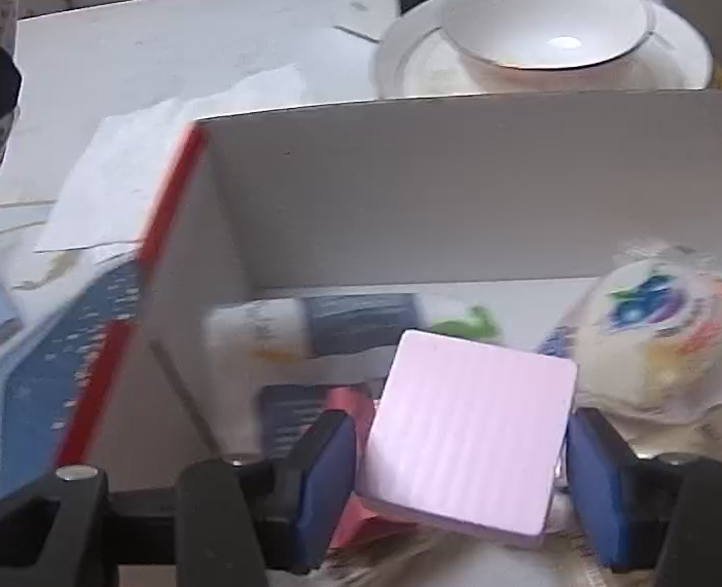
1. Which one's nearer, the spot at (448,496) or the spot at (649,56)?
The spot at (448,496).
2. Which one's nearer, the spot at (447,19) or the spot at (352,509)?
The spot at (352,509).
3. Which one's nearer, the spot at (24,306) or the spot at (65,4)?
The spot at (24,306).
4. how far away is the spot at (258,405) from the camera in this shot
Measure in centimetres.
29.4 cm.
